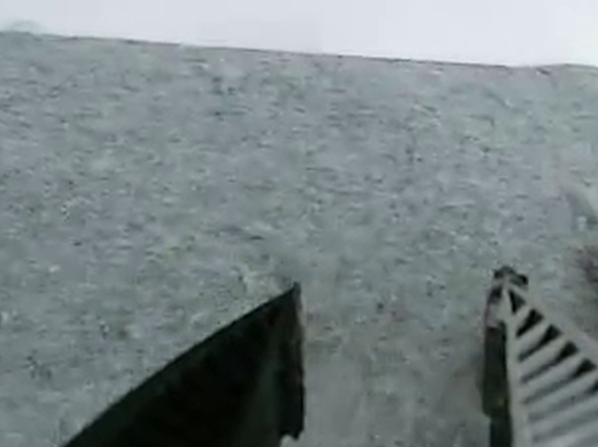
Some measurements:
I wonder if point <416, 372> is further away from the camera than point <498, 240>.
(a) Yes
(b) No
(b) No
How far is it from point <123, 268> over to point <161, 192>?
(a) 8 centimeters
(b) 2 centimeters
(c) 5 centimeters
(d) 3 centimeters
(c) 5 centimeters
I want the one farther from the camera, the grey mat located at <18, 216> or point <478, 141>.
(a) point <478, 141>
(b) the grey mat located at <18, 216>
(a) point <478, 141>
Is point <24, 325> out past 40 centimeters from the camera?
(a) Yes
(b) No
(b) No
